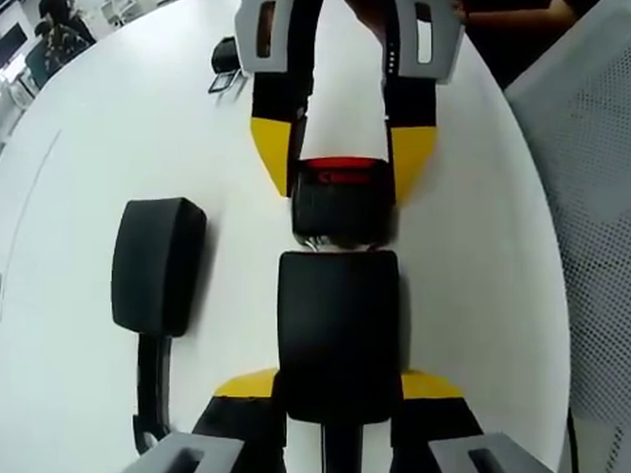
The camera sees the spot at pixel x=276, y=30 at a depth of 9.8 centimetres.
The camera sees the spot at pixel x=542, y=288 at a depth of 12.3 centimetres.
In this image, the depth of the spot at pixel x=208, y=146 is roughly 18.7 centimetres.
